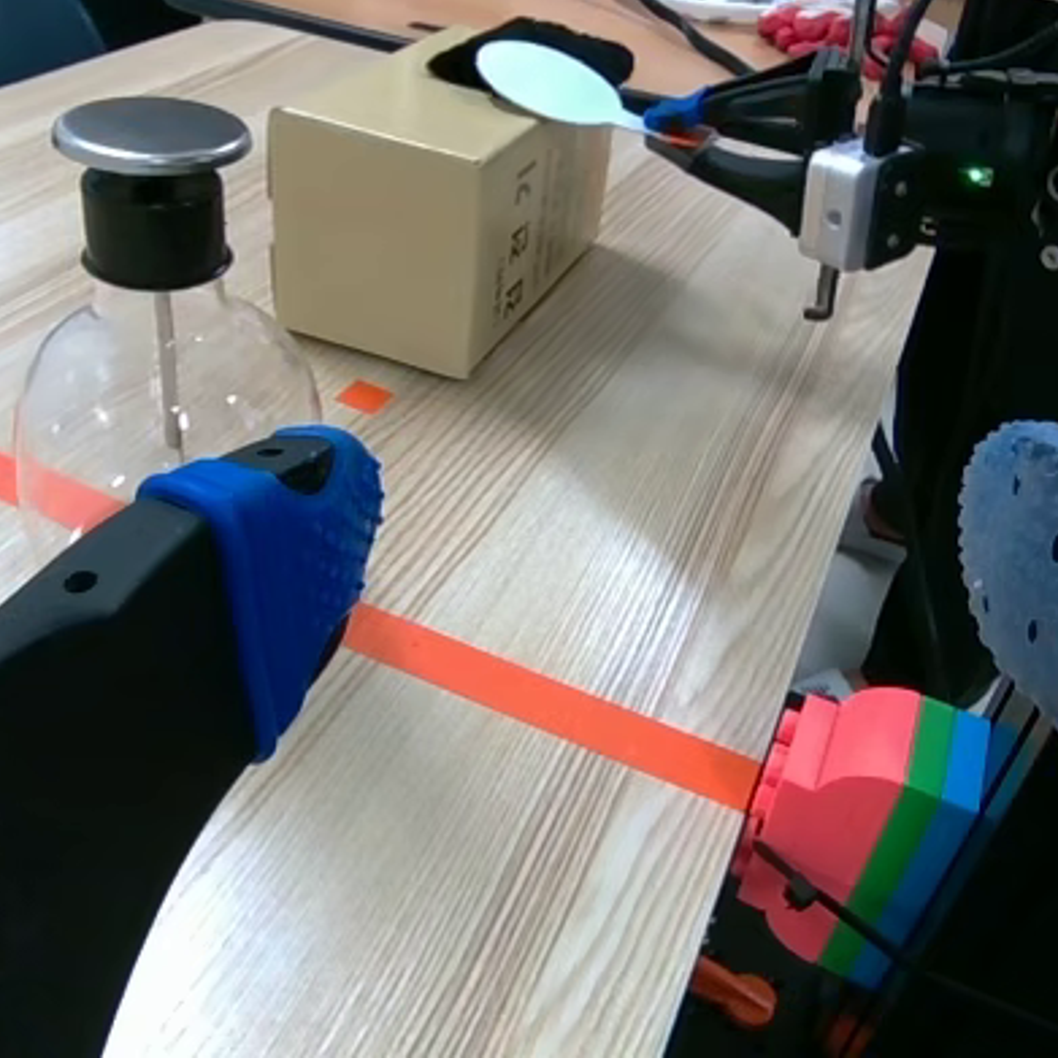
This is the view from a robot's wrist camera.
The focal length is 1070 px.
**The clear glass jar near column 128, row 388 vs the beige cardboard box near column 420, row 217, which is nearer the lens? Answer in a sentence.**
Of the clear glass jar near column 128, row 388 and the beige cardboard box near column 420, row 217, the shallower in depth is the clear glass jar.

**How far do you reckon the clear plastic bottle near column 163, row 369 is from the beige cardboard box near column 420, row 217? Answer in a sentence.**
The segment joining the clear plastic bottle near column 163, row 369 and the beige cardboard box near column 420, row 217 has a length of 160 mm.

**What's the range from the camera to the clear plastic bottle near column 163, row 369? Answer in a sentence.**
From the lens, the clear plastic bottle near column 163, row 369 is about 302 mm away.

